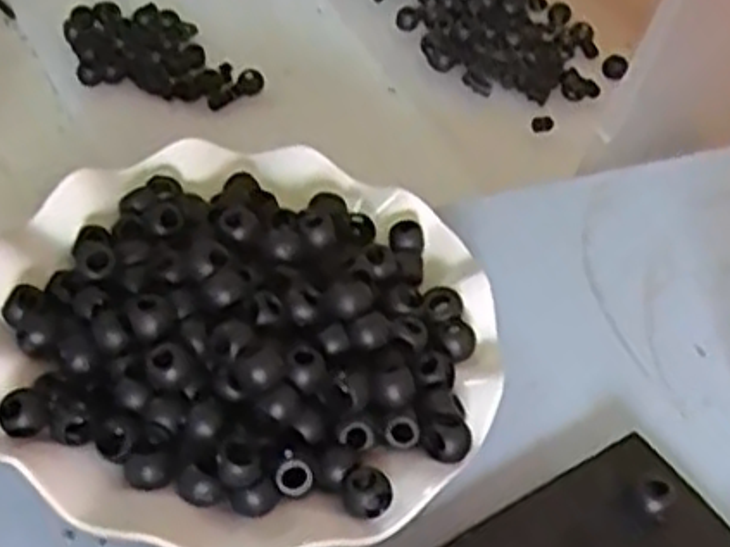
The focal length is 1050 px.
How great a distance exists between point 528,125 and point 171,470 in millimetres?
364

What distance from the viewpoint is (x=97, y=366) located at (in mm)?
347

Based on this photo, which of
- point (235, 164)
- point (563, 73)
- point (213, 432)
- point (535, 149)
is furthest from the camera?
point (563, 73)

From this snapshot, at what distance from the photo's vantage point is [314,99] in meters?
0.611

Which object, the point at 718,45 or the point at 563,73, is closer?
the point at 718,45

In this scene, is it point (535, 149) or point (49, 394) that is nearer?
point (49, 394)

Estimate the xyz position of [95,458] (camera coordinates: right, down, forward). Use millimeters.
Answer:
(-87, 59, 335)

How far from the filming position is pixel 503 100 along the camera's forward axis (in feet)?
2.074

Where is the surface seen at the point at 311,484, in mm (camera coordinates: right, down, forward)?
(-17, 67, 336)

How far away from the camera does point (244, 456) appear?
322 mm

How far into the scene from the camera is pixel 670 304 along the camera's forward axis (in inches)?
17.48

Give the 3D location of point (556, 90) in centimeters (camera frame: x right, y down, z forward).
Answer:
(11.7, -11.2, 65.9)

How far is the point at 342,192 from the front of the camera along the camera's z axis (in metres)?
0.428

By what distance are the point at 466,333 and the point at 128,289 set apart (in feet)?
0.403

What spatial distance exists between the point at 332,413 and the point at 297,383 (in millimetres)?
17

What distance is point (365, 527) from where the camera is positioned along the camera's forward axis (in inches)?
13.06

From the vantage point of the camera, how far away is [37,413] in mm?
332

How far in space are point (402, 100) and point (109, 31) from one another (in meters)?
0.180

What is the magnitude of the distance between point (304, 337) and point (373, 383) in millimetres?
28

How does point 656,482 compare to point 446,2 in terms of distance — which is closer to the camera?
point 656,482

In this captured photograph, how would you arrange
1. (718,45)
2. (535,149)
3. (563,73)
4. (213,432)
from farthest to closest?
(563,73), (535,149), (718,45), (213,432)

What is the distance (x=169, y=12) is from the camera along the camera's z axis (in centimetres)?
66.4

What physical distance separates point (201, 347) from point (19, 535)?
3.33 inches
